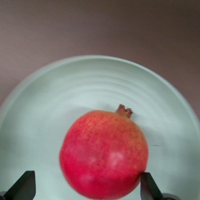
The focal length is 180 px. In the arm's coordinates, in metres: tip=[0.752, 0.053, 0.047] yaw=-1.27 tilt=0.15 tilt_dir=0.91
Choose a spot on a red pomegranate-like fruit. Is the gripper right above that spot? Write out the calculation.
Red pomegranate-like fruit: at (104, 154)
Spot straight below the gripper: (89, 175)
Error right in the picture ≈ 0.016 m
Error up in the picture ≈ 0.027 m
Picture right, in the arm's axes = (cos(yaw), sin(yaw)) = (cos(-1.27), sin(-1.27)) = (0.296, -0.955)
Picture up, in the arm's axes = (-sin(yaw), cos(yaw)) = (0.955, 0.296)
Move = error right × picture right + error up × picture up = 0.016 × (0.296, -0.955) + 0.027 × (0.955, 0.296) = (0.031, -0.007) m
Target = tip + move = (0.752, 0.053) + (0.031, -0.007) = (0.783, 0.046) m
Length of the move = √(0.031² + (-0.007)²) = 0.032 m
Lined up (within 0.02 m)? 0.032 ≥ 0.02, so no
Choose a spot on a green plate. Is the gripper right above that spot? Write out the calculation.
Green plate: at (35, 124)
Spot straight below the gripper: (89, 175)
Error right in the picture ≈ -0.067 m
Error up in the picture ≈ 0.045 m
Picture right, in the arm's axes = (cos(yaw), sin(yaw)) = (cos(-1.27), sin(-1.27)) = (0.296, -0.955)
Picture up, in the arm's axes = (-sin(yaw), cos(yaw)) = (0.955, 0.296)
Move = error right × picture right + error up × picture up = -0.067 × (0.296, -0.955) + 0.045 × (0.955, 0.296) = (0.023, 0.077) m
Target = tip + move = (0.752, 0.053) + (0.023, 0.077) = (0.775, 0.130) m
Length of the move = √(0.023² + 0.077²) = 0.080 m
Lined up (within 0.02 m)? 0.080 ≥ 0.02, so no
